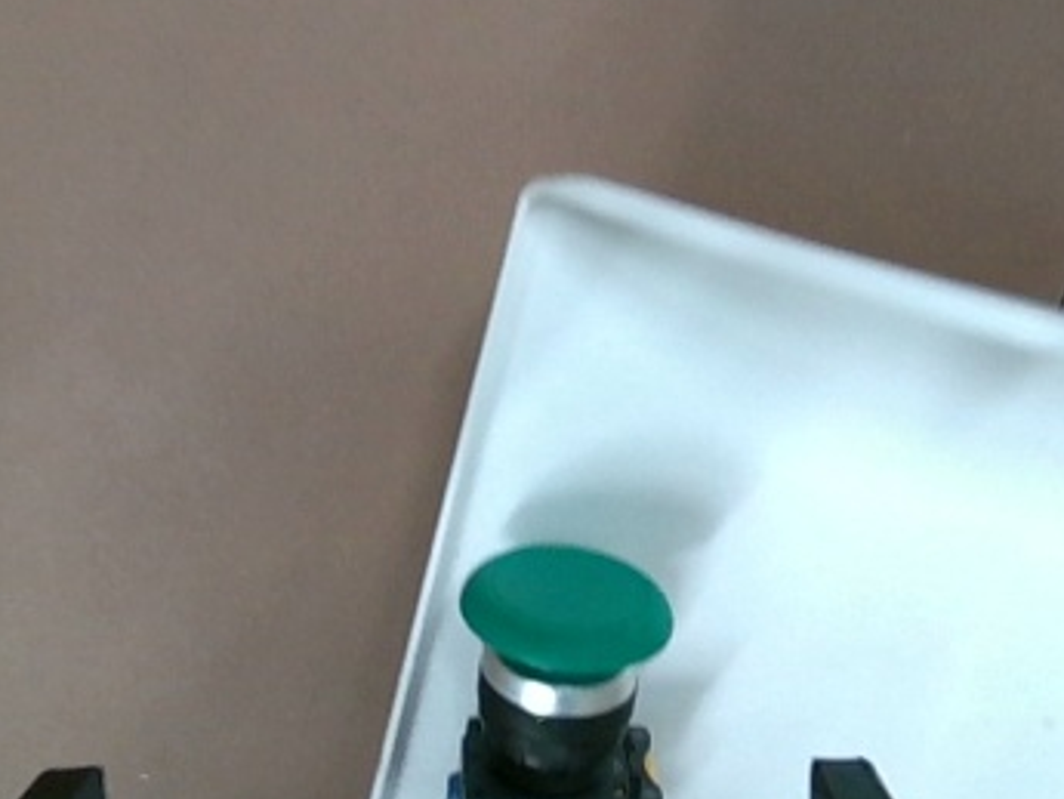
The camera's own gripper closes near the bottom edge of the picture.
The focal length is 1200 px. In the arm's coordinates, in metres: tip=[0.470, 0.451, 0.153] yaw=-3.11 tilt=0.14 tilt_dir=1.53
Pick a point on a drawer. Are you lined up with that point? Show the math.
Drawer: at (963, 501)
Going straight down, the gripper lands at: (474, 638)
Error right in the image: about 0.094 m
Error up in the image: about 0.011 m
Image right, in the arm's axes = (cos(yaw), sin(yaw)) = (cos(-3.11), sin(-3.11)) = (-1.000, -0.032)
Image up, in the arm's axes = (-sin(yaw), cos(yaw)) = (0.032, -1.000)
Move = error right * image right + error up * image up = 0.094 * (-1.000, -0.032) + 0.011 * (0.032, -1.000) = (-0.094, -0.014) m
New position = tip + move = (0.470, 0.451) + (-0.094, -0.014) = (0.376, 0.437) m
Distance to move = sqrt((-0.094)^2 + (-0.014)^2) = 0.095 m
Lined up (within 0.02 m)? 0.095 >= 0.02, so no
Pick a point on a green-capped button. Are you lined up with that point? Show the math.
Green-capped button: at (562, 754)
Going straight down, the gripper lands at: (474, 638)
Error right in the image: about 0.014 m
Error up in the image: about -0.016 m
Image right, in the arm's axes = (cos(yaw), sin(yaw)) = (cos(-3.11), sin(-3.11)) = (-1.000, -0.032)
Image up, in the arm's axes = (-sin(yaw), cos(yaw)) = (0.032, -1.000)
Move = error right * image right + error up * image up = 0.014 * (-1.000, -0.032) + (-0.016) * (0.032, -1.000) = (-0.015, 0.016) m
New position = tip + move = (0.470, 0.451) + (-0.015, 0.016) = (0.455, 0.467) m
Distance to move = sqrt((-0.015)^2 + 0.016^2) = 0.022 m
Lined up (within 0.02 m)? 0.022 >= 0.02, so no
